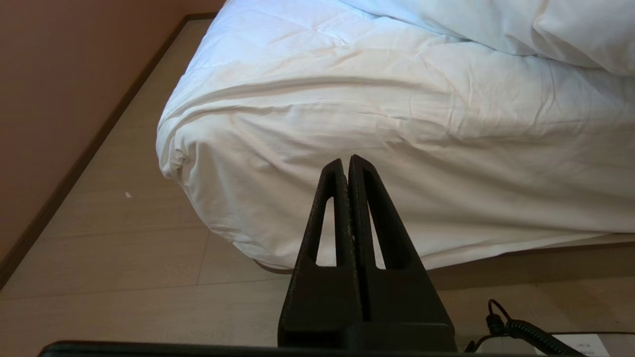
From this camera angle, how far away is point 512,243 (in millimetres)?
530

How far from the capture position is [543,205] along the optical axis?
48.8 centimetres

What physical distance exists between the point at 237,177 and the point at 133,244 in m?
0.732

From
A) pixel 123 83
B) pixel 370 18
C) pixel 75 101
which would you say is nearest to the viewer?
pixel 370 18

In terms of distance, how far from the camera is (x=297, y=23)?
2.013 feet

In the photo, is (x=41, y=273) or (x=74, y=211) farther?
(x=74, y=211)

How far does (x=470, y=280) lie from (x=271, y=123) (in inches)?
27.09

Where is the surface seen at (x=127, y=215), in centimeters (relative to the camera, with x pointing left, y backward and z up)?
(63.7, -107.4, -11.4)

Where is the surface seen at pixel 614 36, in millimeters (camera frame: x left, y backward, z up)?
(-307, -332, 150)

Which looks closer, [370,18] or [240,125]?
[240,125]

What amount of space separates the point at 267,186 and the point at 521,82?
37.1 cm

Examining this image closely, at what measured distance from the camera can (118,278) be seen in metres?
0.914

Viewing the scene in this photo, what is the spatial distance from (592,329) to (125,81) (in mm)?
1985

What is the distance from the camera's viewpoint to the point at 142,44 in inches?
69.09

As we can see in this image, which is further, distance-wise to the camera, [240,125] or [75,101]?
[75,101]

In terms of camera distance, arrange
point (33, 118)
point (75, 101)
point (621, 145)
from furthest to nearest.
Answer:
point (75, 101) → point (33, 118) → point (621, 145)

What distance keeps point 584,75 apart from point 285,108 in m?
0.394

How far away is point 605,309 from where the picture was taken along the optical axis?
0.754 m

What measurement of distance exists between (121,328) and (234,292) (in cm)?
29.2

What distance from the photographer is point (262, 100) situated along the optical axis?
0.438 m

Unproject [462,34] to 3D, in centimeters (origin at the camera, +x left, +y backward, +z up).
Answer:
(-22.0, -49.0, 22.4)

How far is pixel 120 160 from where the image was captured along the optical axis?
4.183 ft

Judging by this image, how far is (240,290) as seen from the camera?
0.858 meters
